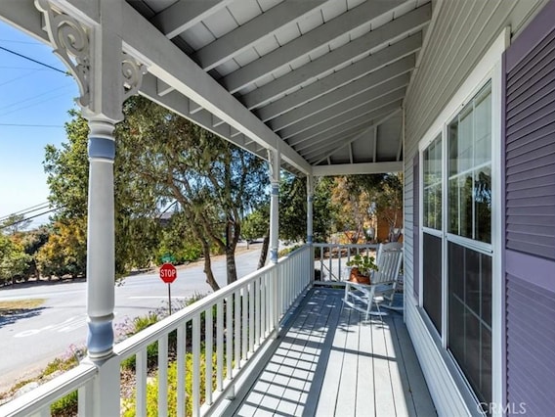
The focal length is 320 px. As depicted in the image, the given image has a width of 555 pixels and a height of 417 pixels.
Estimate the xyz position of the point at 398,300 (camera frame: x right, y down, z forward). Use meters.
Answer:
(2.13, 1.61, 5.59)

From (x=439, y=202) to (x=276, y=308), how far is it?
2.32 m

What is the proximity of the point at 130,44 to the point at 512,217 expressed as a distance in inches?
71.9

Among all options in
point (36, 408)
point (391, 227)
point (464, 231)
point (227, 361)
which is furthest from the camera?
point (391, 227)

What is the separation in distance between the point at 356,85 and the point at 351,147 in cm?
297

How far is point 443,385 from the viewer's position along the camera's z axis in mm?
2190

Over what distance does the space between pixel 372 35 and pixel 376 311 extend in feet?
12.4

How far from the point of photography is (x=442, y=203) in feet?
7.95

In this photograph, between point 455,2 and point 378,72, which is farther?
point 378,72

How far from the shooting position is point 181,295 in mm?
12489

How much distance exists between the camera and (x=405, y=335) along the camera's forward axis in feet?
12.8

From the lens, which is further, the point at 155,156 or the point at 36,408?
the point at 155,156

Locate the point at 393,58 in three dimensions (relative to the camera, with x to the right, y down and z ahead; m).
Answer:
(1.15, -1.49, 3.15)

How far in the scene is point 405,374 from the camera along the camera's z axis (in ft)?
9.75

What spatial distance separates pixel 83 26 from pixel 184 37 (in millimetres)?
796

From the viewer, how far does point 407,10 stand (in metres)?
2.65

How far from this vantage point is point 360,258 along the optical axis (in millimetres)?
4848

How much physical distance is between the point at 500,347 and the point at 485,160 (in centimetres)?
85

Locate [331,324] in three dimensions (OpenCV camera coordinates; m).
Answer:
(0.74, 1.59, 4.36)

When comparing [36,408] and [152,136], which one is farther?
[152,136]

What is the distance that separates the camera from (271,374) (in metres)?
3.04

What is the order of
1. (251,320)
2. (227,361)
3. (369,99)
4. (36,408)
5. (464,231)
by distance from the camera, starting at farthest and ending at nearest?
(369,99) → (251,320) → (227,361) → (464,231) → (36,408)

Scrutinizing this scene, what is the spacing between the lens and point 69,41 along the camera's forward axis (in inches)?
49.2
